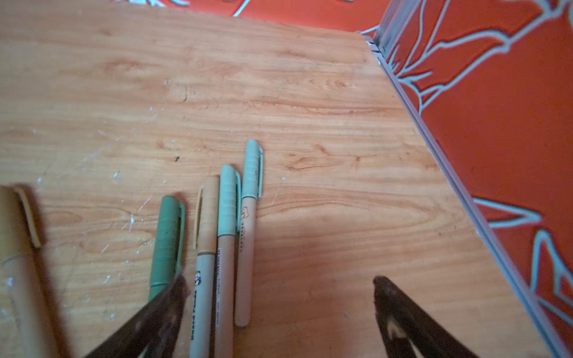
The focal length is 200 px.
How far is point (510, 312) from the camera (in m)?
0.163
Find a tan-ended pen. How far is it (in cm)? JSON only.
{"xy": [253, 153], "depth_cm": 18.6}
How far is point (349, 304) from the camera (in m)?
0.146
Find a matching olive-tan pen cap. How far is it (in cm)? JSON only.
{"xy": [207, 198], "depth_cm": 16.0}
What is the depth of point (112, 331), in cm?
11.9
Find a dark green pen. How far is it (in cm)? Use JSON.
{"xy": [166, 262], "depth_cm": 13.3}
